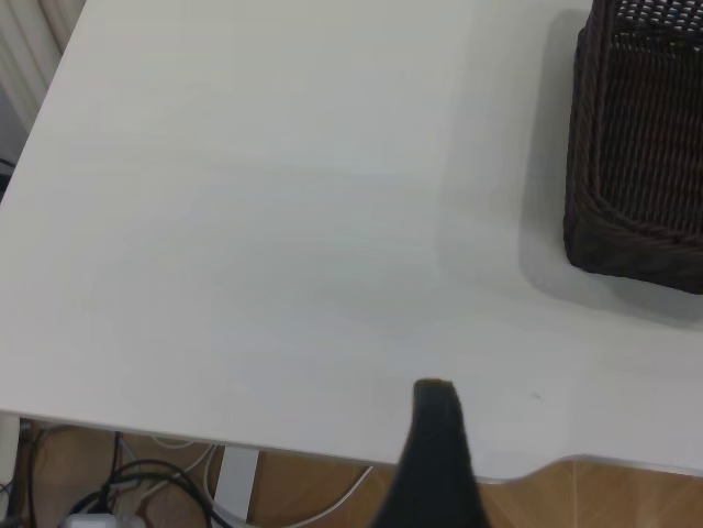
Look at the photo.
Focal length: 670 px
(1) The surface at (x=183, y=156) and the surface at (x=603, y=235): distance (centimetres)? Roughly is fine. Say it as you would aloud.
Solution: thirty-three centimetres
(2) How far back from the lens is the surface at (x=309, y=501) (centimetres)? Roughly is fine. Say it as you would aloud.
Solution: one hundred thirty-six centimetres
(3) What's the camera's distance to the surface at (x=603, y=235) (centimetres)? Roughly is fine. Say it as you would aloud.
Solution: forty-four centimetres
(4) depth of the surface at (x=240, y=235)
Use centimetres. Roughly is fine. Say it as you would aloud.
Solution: fifty-three centimetres
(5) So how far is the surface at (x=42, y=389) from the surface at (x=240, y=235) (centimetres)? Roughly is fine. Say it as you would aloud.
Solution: eighteen centimetres
